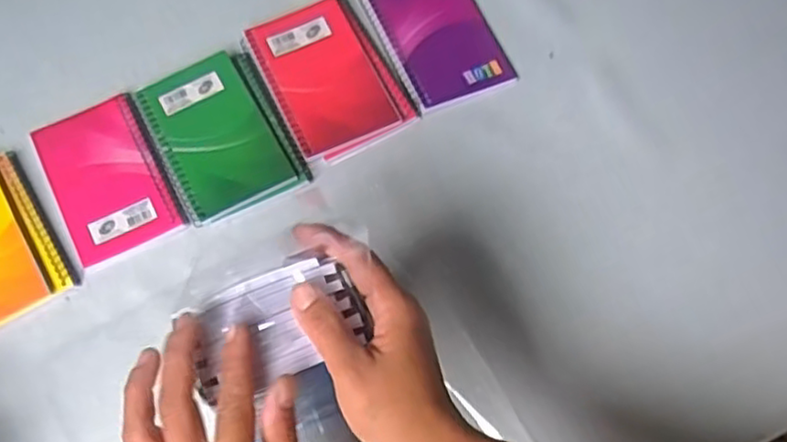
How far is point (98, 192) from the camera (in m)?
0.532
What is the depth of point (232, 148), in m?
0.537
